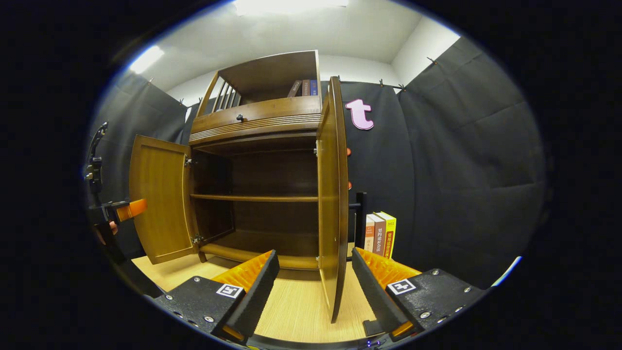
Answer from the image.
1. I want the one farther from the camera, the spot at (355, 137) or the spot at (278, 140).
The spot at (355, 137).
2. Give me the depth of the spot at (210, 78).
129.5 cm.
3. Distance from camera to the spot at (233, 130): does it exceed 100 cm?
No.
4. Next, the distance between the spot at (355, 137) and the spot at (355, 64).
113.0 cm.
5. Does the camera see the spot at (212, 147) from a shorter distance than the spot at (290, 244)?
Yes.
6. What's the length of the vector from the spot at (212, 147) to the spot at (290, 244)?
63.9 cm.
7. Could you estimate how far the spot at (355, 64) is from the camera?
121.3 cm.
